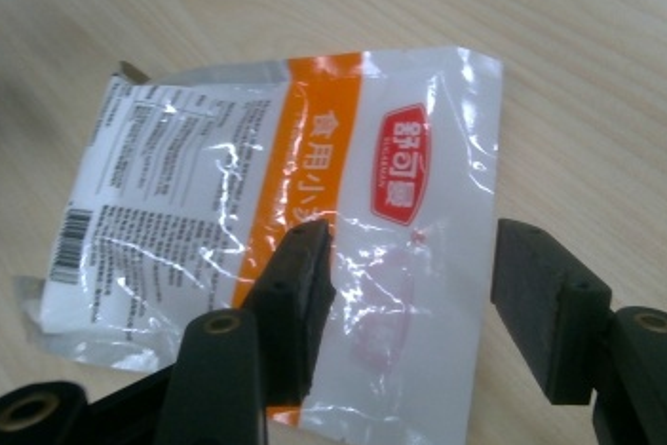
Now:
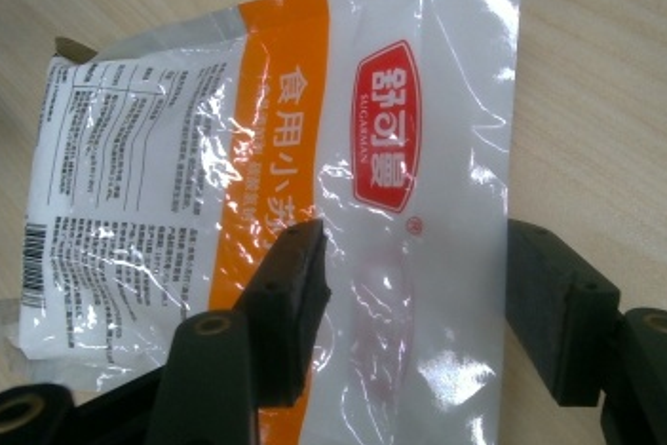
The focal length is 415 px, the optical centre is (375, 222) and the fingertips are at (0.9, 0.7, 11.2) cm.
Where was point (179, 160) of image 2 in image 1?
[223, 170]
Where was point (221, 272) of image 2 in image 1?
[250, 262]
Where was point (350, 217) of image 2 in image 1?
[366, 226]
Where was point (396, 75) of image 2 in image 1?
[413, 126]
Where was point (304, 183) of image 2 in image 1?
[330, 198]
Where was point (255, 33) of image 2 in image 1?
[297, 81]
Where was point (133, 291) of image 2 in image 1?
[167, 274]
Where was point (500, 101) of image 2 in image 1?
[488, 153]
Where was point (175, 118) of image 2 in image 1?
[224, 137]
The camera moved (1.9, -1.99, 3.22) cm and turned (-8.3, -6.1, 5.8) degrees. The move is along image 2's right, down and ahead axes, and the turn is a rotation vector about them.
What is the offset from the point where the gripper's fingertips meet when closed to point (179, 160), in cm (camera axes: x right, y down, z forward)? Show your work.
Same point in image 1: (223, 170)
Lens distortion: small
With the camera's turn undone = (223, 170) rotated by (8.3, 6.1, -5.8) degrees = (261, 124)
Shift in x = 261 - 179 = 82 px
Pixels from centre = 261 - 375 = -114 px
Depth = (focal length · move right - pixels from centre · move ahead) / shift = (415 · 1.9 - (-114) · 3.22) / 82 = (788.5 - (-367.08)) / 82 = 1155.58 / 82 = 14.1 cm
Right of the camera = (x - centre x) · depth / focal length = (179 - 375) · 14.1 / 415 = -6.7 cm
Down from the camera = (y - centre y) · depth / focal length = (160 - 222) · 14.1 / 415 = -2.1 cm
Offset = (right, down, depth) - fingertips = (-6.7, -2.1, 14.1) - (0.9, 0.7, 11.2) = (-7.6, -2.8, 2.9) cm
Between the fingers? no
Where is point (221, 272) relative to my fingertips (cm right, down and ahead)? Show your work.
Same point in image 1: (250, 262)
Lens distortion: small
With the camera's turn undone = (250, 262) rotated by (8.3, 6.1, -5.8) degrees = (299, 211)
Shift in x = 299 - 221 = 78 px
Pixels from centre = 299 - 375 = -76 px
Depth = (focal length · move right - pixels from centre · move ahead) / shift = (415 · 1.9 - (-76) · 3.22) / 78 = (788.5 - (-244.72)) / 78 = 1033.22 / 78 = 13.2 cm
Right of the camera = (x - centre x) · depth / focal length = (221 - 375) · 13.2 / 415 = -4.9 cm
Down from the camera = (y - centre y) · depth / focal length = (272 - 222) · 13.2 / 415 = 1.6 cm
Offset = (right, down, depth) - fingertips = (-4.9, 1.6, 13.2) - (0.9, 0.7, 11.2) = (-5.8, 0.9, 2.0) cm
Between the fingers? no
